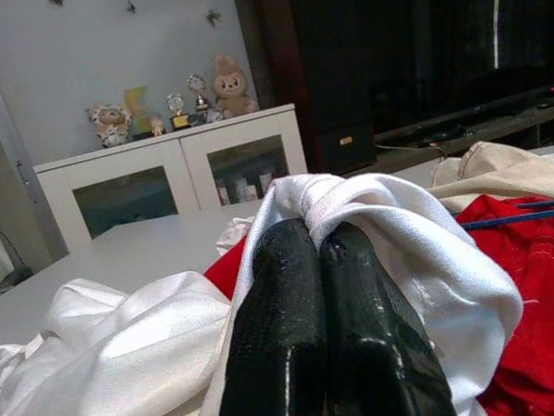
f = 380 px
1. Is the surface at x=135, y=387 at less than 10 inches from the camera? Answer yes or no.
yes
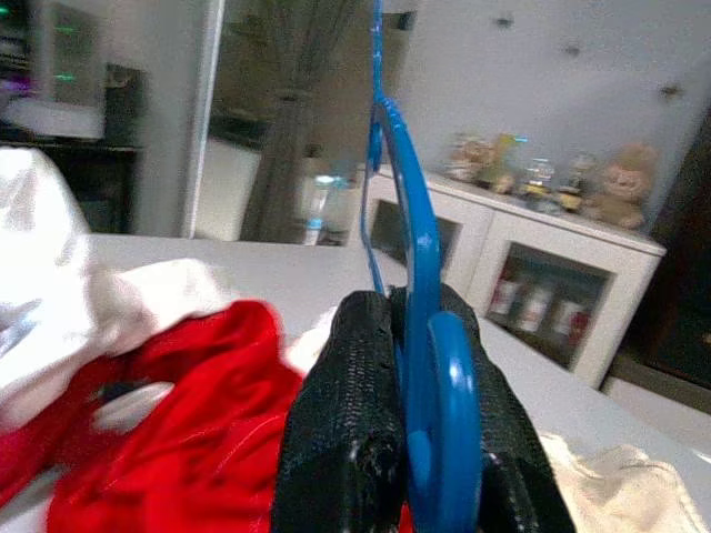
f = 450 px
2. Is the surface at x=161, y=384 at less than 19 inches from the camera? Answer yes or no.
yes
